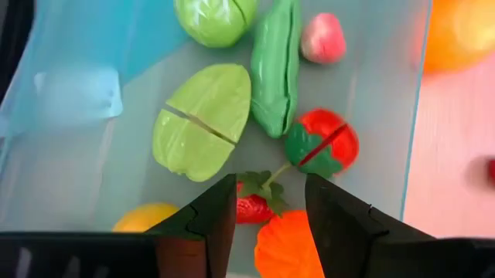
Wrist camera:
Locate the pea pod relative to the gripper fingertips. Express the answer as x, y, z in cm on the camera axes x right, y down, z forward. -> (0.5, -6.3, 4.8)
